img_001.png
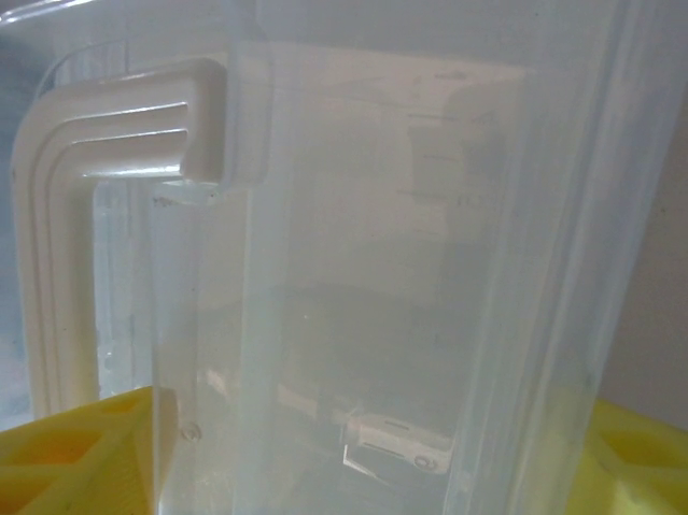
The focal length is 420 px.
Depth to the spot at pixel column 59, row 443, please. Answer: 0.07 m
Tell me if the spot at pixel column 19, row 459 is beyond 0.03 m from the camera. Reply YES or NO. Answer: YES
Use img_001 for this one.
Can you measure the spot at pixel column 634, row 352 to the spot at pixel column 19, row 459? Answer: 0.19 m
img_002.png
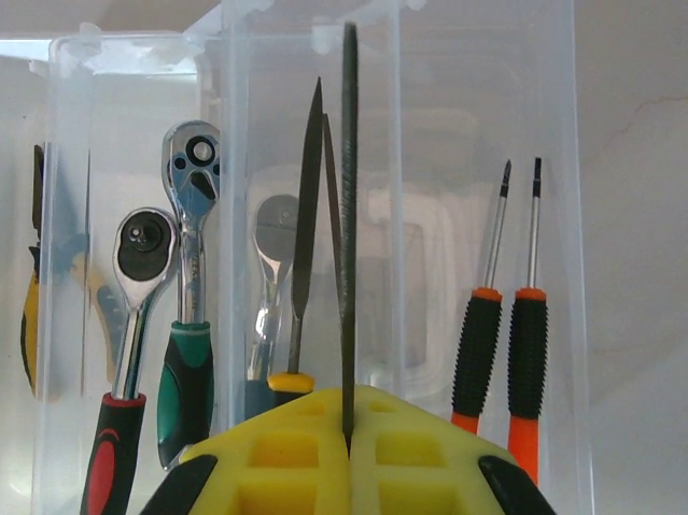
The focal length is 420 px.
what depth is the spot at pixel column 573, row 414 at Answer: 0.26 m
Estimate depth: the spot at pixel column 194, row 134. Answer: 0.18 m
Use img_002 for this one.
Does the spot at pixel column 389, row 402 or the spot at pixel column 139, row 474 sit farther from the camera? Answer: the spot at pixel column 139, row 474
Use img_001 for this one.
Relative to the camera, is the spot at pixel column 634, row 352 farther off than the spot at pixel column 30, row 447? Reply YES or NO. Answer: YES
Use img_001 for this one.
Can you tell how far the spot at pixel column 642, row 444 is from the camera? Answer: 0.07 m
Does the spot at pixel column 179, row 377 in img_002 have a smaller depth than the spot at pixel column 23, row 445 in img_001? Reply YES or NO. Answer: NO
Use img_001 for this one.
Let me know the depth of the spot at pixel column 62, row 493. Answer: 0.06 m
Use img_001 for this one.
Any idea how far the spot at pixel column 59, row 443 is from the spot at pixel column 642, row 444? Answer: 0.09 m
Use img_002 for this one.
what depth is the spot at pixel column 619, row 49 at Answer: 0.28 m
